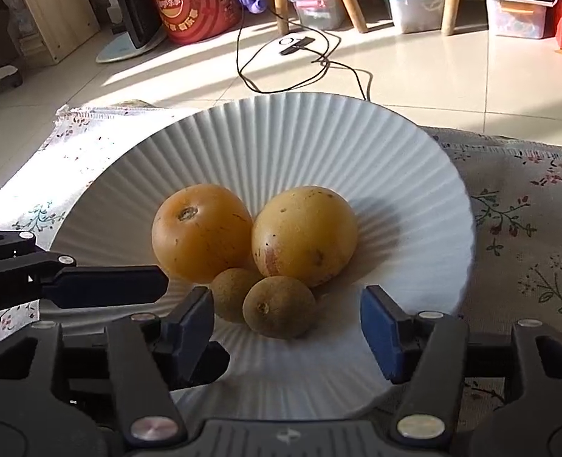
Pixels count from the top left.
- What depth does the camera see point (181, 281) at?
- In camera coordinates, point (181, 281) has a depth of 216mm.
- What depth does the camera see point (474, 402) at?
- In camera coordinates, point (474, 402) has a depth of 157mm.
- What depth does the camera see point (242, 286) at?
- In camera coordinates, point (242, 286) has a depth of 195mm.
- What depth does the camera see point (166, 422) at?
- In camera coordinates, point (166, 422) has a depth of 59mm.
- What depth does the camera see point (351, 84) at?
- In camera coordinates, point (351, 84) has a depth of 915mm.
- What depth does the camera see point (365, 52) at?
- In camera coordinates, point (365, 52) has a depth of 993mm.
